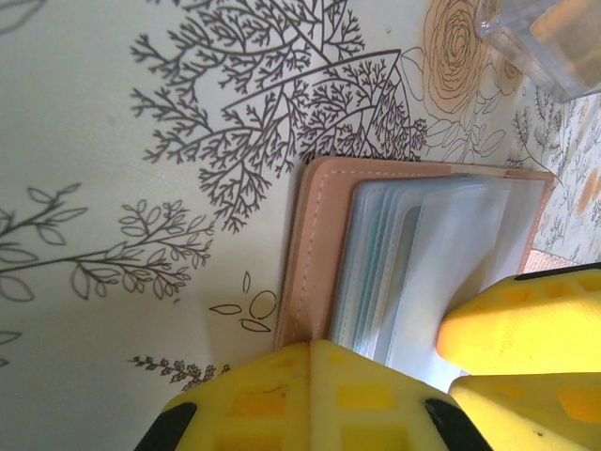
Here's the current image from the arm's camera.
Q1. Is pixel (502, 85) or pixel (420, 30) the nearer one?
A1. pixel (420, 30)

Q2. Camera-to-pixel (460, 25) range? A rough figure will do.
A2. 101 mm

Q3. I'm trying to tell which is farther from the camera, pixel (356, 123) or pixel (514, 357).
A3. pixel (514, 357)

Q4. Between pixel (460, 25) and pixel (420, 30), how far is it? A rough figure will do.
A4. 20 mm

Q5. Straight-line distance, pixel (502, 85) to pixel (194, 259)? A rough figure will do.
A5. 125 mm

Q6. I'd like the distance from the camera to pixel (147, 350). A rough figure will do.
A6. 66 mm

